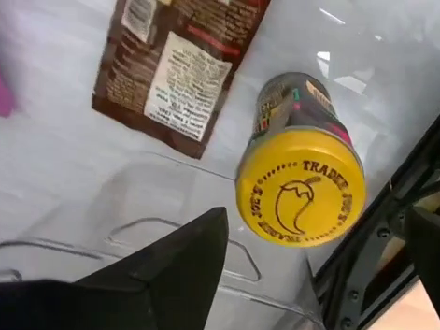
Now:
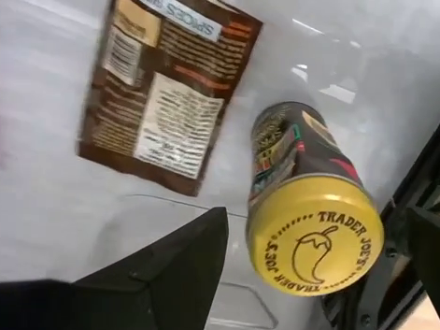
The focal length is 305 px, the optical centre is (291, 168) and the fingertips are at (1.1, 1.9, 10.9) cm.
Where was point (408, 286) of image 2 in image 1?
[400, 269]
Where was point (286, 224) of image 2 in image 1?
[271, 170]
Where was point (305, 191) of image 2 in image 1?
[293, 141]
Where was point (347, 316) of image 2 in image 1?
[335, 292]
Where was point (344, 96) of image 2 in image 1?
[356, 87]
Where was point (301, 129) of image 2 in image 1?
[300, 93]
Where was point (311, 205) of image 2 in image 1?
[297, 153]
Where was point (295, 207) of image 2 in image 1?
[282, 154]
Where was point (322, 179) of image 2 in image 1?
[311, 133]
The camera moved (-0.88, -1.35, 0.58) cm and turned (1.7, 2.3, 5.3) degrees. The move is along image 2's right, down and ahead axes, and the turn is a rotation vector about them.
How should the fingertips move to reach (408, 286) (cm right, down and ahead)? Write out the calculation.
In image 1: (400, 269)
Lens distortion: small
Corrected for the turn = (400, 269) rotated by (-1.7, -2.3, -5.3) degrees = (397, 268)
Shift in y = 268 − 286 = -18 px
Pixels from centre = 268 − 168 = 100 px
Depth = (focal length × move down − pixels from centre × move ahead) ÷ shift = (305 × (-1.35) − 100 × 0.58) ÷ (-18) = (-411.75 − 58) ÷ (-18) = -469.75 ÷ (-18) = 26.1 cm
Right of the camera ≈ 10.2 cm
Down from the camera ≈ 10.2 cm
From the fingertips = (right, down, depth) − fingertips = (10.2, 10.2, 26.1) − (1.1, 1.9, 10.9) = (9.1, 8.3, 15.2) cm
If I closed now, would that point be between the fingertips? no
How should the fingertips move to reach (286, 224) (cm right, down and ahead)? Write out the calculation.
In image 1: (271, 170)
Lens distortion: small
Corrected for the turn = (271, 170) rotated by (-1.7, -2.3, -5.3) degrees = (259, 181)
Shift in y = 181 − 224 = -43 px
Pixels from centre = 181 − 168 = 13 px
Depth = (focal length × move down − pixels from centre × move ahead) ÷ shift = (305 × (-1.35) − 13 × 0.58) ÷ (-43) = (-411.75 − 7.54) ÷ (-43) = -419.29 ÷ (-43) = 9.8 cm
Right of the camera = (x − centre x) × depth ÷ focal length = (286 − 291) × 9.8 ÷ 305 = -0.2 cm
Down from the camera = (y − centre y) × depth ÷ focal length = (224 − 168) × 9.8 ÷ 305 = 1.8 cm
From the fingertips = (right, down, depth) − fingertips = (-0.2, 1.8, 9.8) − (1.1, 1.9, 10.9) = (-1.3, -0.1, -1.1) cm
If I closed now, would that point be between the fingertips? yes
